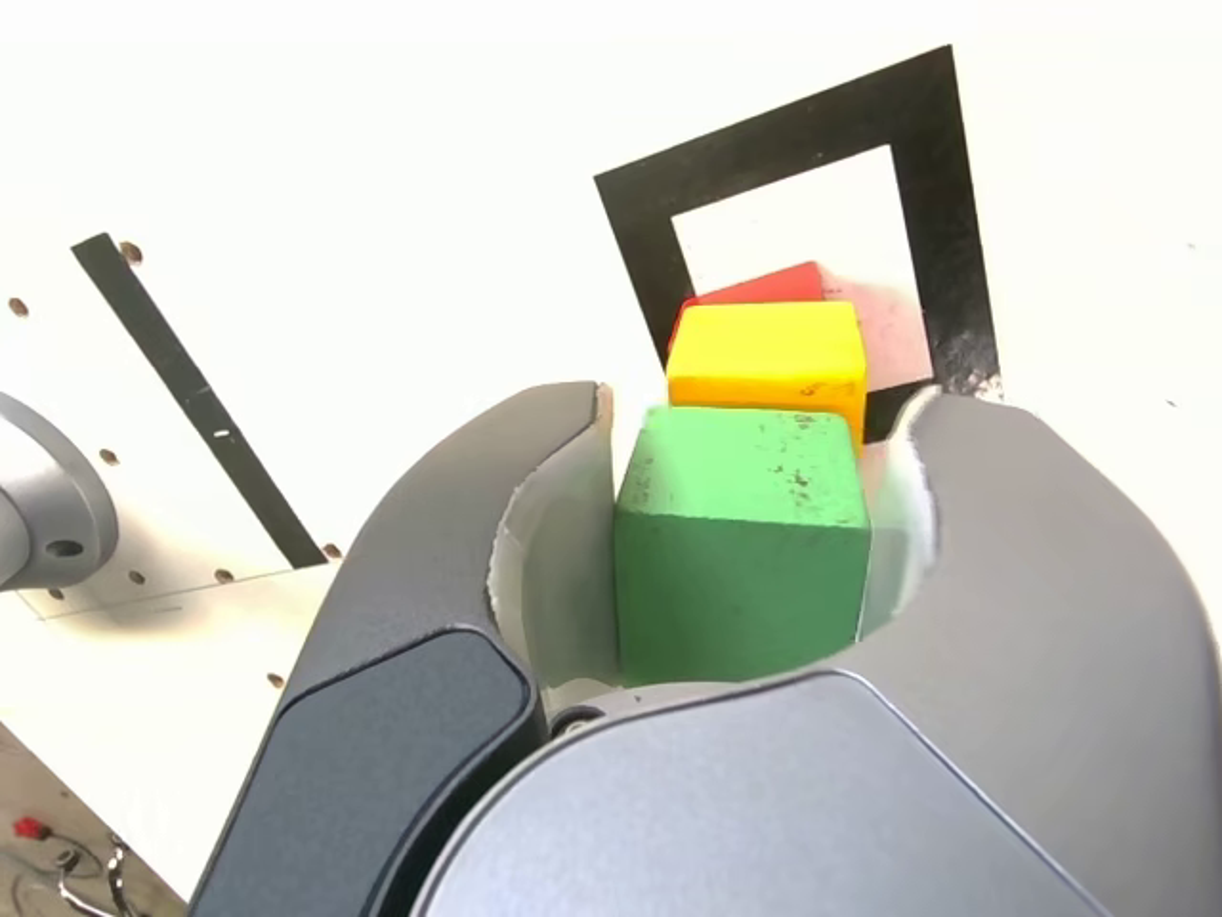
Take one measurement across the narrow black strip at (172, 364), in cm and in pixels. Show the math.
Actual size ≈ 14.8 cm
Edge pixels: (88, 241), (309, 565)
Apparent size = √((309 - 88)² + (565 - 241)²) = 392 px
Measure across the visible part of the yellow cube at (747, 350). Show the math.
Actual size ≈ 4.4 cm
Edge pixels: (676, 334), (866, 378)
Apparent size = √((866 - 676)² + (378 - 334)²) = 195 px
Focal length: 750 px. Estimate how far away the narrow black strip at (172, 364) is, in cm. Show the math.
Distance = focal length · actual size / apparent size = 750 · 14.8 / 392 = 28.3 cm
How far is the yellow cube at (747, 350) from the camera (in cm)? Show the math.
Distance = focal length · actual size / apparent size = 750 · 4.4 / 195 = 16.9 cm
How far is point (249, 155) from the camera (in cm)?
23.4
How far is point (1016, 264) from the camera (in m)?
0.204
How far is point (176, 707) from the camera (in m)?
0.404
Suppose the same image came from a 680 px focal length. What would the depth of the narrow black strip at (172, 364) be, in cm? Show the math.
Distance = focal length · actual size / apparent size = 680 · 14.8 / 392 = 25.7 cm
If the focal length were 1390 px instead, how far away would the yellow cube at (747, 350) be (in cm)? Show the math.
Distance = focal length · actual size / apparent size = 1390 · 4.4 / 195 = 31.4 cm
